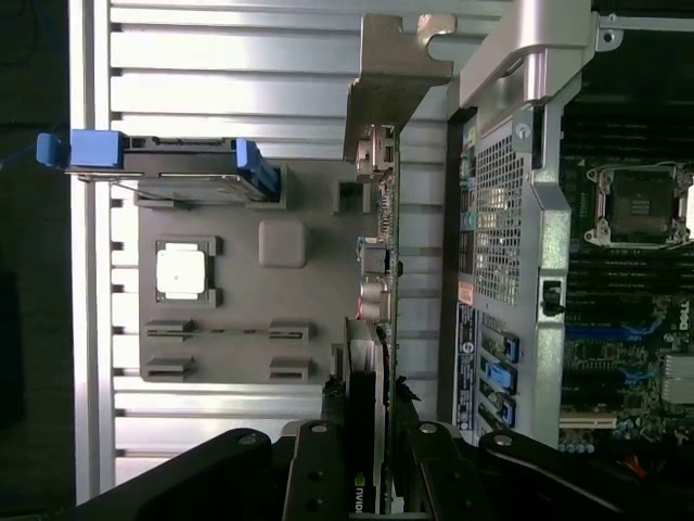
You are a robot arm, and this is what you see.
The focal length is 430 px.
Input: How much distance separates the camera from point (208, 92)?
Output: 39.2 cm
Input: Is distance camera to point (99, 436) smaller than 20 cm? Yes or no?
Output: no
Input: please estimate depth for point (392, 264)
Output: 14.0 cm
Input: For this image, is the camera closer to point (315, 432) or not, when compared with point (451, 231)? Yes or no?
Output: yes
Input: Between point (306, 62) and point (387, 71), which is nearer the lens?
Output: point (387, 71)
Input: Please compute the straight-line distance between point (315, 432) and point (387, 71).
Output: 9.2 cm
Input: How distant is point (208, 92) from point (99, 436)?
Output: 34.3 cm
Input: Estimate how far point (306, 62) lies from point (451, 231) in the physical scene.
Output: 20.5 cm
